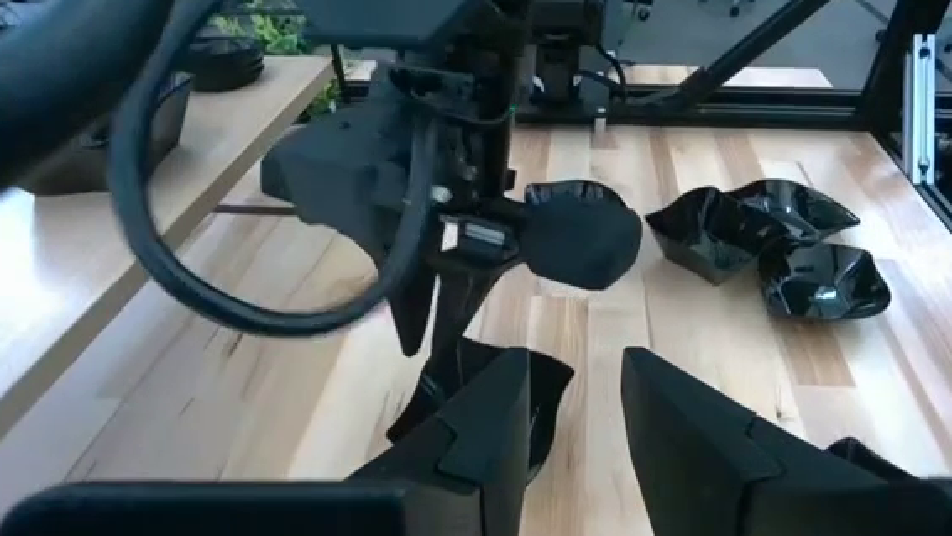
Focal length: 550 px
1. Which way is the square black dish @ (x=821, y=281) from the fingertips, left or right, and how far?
Right: 20.3 centimeters
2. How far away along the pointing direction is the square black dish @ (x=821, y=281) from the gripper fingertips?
Approx. 27.6 centimeters
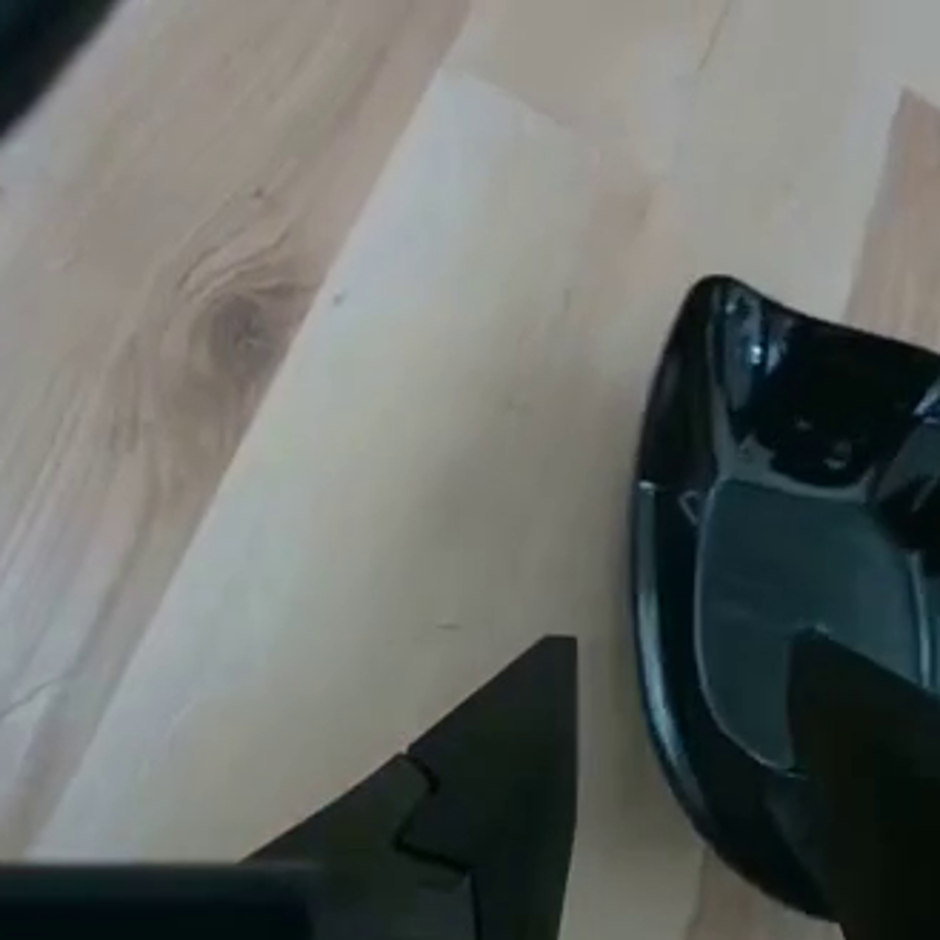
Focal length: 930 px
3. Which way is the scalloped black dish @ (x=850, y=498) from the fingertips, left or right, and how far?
Right: 3.1 centimeters
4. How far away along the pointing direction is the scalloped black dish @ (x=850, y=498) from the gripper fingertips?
Approx. 5.2 centimeters
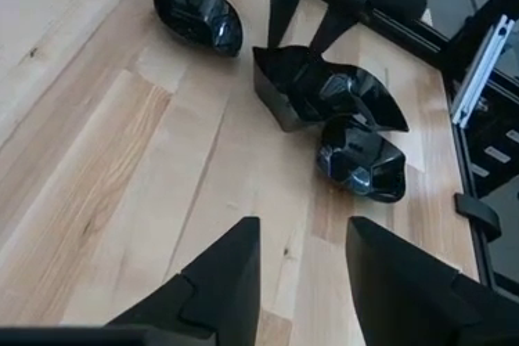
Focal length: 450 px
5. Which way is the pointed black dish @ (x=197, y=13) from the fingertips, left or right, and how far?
Left: 7.3 centimeters
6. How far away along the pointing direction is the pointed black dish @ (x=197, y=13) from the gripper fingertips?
Approx. 32.6 centimeters
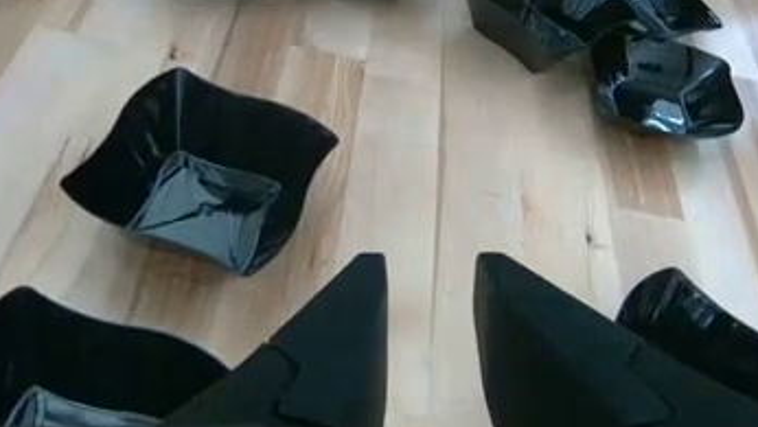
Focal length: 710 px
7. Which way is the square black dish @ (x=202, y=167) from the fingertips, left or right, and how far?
Left: 8.9 centimeters
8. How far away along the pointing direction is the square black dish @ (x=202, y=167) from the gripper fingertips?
Approx. 21.4 centimeters
